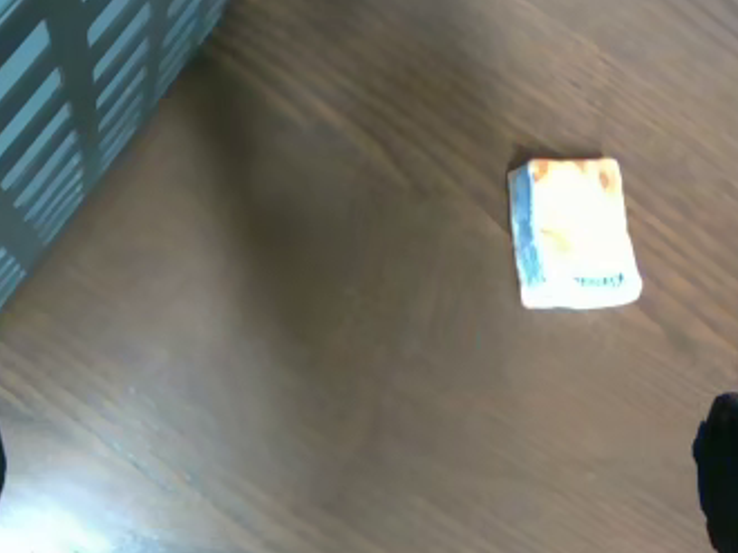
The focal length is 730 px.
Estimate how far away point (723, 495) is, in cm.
8.8
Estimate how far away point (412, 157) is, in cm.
38.7
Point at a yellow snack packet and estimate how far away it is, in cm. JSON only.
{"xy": [578, 276], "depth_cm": 36.1}
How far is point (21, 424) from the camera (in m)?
0.312
